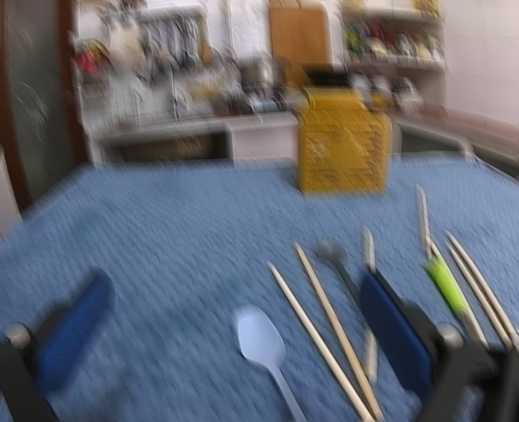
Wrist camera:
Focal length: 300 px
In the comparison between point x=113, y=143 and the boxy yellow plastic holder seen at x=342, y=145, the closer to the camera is the boxy yellow plastic holder seen at x=342, y=145.
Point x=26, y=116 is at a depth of five feet.
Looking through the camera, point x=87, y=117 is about five feet away.
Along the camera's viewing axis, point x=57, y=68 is four feet out.
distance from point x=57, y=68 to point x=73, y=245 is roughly five feet
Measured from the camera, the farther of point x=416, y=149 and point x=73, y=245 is point x=416, y=149.
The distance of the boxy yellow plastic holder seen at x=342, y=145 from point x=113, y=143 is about three feet.
